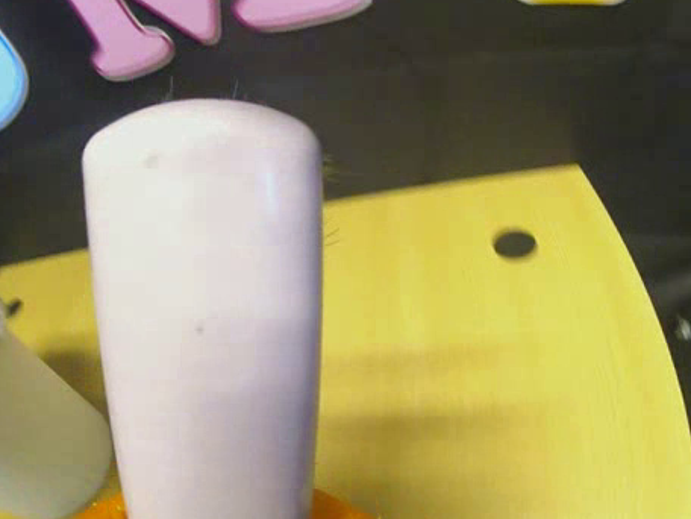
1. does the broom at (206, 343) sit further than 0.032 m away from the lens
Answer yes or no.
Yes
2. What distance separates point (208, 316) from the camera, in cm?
~7.1 cm
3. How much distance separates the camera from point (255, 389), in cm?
~7.5 cm
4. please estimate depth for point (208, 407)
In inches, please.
~2.9 in
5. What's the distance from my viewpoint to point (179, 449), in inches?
~2.9 in
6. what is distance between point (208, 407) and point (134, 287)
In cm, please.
~2.5 cm
